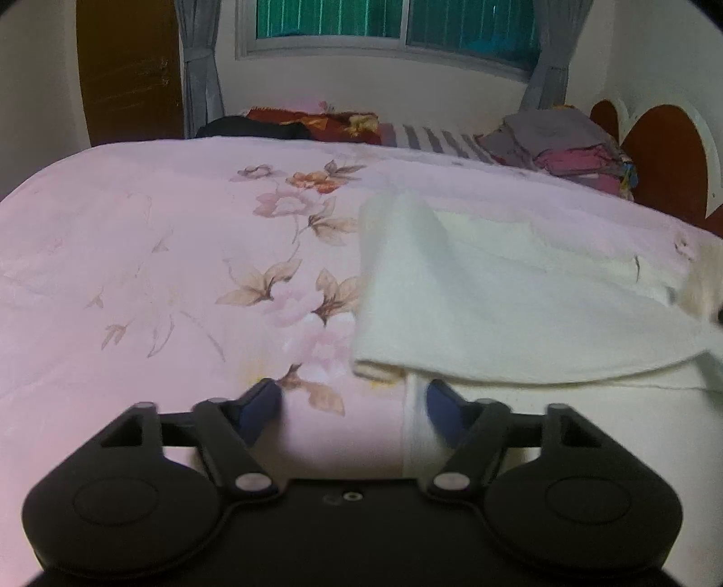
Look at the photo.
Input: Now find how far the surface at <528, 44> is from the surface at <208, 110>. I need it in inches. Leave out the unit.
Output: 71.0
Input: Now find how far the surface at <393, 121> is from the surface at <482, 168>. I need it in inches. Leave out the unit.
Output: 56.6
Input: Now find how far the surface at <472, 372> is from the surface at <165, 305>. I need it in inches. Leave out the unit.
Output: 7.1
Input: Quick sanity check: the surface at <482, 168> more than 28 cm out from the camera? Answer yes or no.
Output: Yes.
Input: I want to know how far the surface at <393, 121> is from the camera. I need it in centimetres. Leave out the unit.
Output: 159.8
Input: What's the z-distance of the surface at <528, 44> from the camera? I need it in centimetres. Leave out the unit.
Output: 125.6
